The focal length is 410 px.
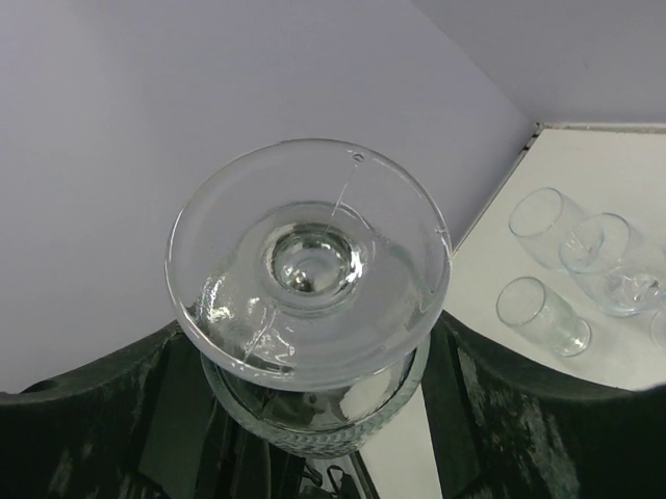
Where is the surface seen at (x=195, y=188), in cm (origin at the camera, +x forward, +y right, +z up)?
(66.6, -23.0, 10.3)

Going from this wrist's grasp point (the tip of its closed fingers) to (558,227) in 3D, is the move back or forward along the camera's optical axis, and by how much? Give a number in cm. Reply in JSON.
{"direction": "forward", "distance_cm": 26.1}

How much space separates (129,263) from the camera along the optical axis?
0.67 meters

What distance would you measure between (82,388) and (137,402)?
0.036ft

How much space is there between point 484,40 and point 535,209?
39.6 centimetres

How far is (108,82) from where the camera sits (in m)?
0.59

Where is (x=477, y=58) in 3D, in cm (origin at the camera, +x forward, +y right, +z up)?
(75.3, 26.3, 35.9)

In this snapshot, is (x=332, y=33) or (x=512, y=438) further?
(x=332, y=33)

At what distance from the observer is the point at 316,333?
10.1cm

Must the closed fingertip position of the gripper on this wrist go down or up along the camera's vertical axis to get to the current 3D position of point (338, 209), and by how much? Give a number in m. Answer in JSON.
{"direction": "up", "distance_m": 0.032}

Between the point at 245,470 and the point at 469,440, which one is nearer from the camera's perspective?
the point at 469,440

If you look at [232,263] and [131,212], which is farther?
[131,212]

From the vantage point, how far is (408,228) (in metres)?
0.11

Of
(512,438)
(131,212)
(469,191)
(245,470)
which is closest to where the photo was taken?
(512,438)

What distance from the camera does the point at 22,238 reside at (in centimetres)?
61.0

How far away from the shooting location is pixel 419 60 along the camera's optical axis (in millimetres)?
740

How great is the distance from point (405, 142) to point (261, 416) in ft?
2.41

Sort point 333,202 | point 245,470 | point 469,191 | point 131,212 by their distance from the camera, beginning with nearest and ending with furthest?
point 333,202, point 245,470, point 131,212, point 469,191

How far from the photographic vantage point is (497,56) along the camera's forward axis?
2.315ft

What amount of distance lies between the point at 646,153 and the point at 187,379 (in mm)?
709

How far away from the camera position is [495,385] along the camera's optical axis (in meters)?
0.07

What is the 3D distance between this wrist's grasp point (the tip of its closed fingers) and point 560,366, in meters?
0.51

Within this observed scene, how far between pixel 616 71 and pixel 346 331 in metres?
0.65

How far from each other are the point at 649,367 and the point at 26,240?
84.9cm

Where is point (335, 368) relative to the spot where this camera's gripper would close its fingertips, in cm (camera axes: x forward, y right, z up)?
(-5.5, 0.6, -0.7)

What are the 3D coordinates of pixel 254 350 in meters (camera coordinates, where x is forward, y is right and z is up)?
(0.096, -0.019, -0.023)

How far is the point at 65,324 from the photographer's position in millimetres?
663
